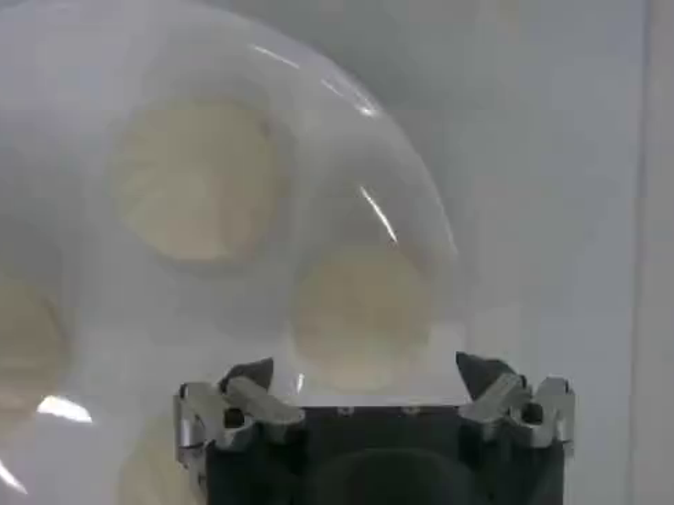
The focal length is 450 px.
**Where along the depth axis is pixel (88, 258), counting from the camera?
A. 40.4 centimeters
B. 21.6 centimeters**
B. 21.6 centimeters

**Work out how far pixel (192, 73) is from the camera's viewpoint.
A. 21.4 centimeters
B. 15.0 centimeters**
A. 21.4 centimeters

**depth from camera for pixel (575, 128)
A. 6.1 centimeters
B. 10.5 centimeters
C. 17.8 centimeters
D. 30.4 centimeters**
D. 30.4 centimeters

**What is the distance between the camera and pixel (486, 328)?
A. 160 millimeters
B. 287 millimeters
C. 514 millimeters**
B. 287 millimeters

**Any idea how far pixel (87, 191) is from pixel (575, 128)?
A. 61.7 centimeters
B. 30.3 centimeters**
B. 30.3 centimeters

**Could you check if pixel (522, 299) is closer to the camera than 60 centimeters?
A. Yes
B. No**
A. Yes

